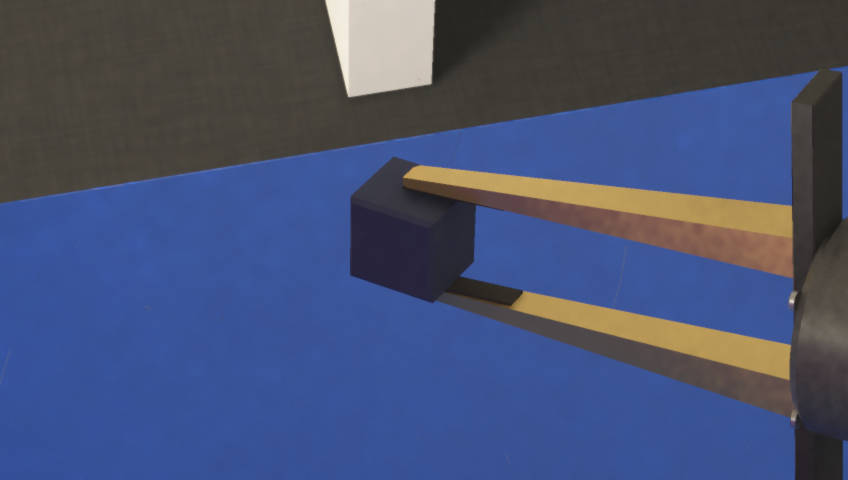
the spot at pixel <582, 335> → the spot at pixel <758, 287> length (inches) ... 6.1
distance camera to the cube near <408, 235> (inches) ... 29.3
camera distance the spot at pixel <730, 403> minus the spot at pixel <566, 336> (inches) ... 4.6
